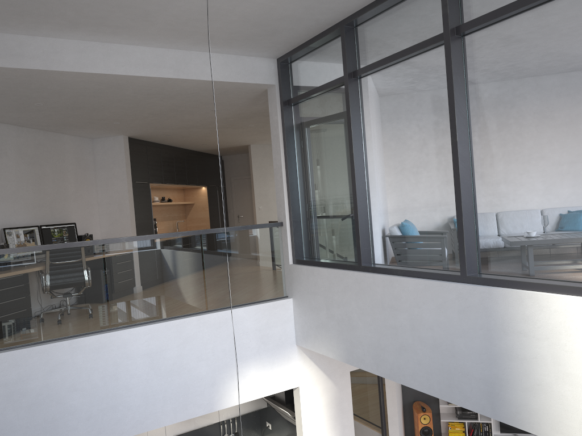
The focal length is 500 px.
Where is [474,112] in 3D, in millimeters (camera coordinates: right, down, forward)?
(1359, -784, 3726)

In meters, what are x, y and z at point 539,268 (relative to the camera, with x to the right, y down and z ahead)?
(1.67, 0.34, 3.39)

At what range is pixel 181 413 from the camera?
520 centimetres

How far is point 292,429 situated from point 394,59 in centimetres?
551

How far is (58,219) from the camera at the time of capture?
25.4ft

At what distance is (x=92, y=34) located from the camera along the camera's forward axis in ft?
15.3

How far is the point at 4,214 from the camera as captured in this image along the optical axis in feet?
22.1

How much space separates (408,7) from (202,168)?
26.4 ft

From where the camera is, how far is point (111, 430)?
15.9 feet

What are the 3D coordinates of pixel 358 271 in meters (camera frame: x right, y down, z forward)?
(0.65, 0.51, 4.87)

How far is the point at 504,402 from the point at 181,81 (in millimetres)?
4256

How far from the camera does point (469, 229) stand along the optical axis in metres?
3.78

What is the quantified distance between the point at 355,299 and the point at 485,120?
2.08m

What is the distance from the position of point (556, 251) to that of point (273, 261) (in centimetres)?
328

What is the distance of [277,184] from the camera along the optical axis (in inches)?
236

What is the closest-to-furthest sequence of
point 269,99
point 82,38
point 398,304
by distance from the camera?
1. point 398,304
2. point 82,38
3. point 269,99

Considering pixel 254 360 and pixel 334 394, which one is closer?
pixel 254 360

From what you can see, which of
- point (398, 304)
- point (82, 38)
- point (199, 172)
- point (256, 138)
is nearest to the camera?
point (398, 304)

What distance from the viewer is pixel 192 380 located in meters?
5.27

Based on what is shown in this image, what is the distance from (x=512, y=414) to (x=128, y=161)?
7134mm

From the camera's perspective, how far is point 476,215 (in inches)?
149

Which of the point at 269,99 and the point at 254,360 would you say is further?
the point at 269,99

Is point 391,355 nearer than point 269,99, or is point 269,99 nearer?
point 391,355
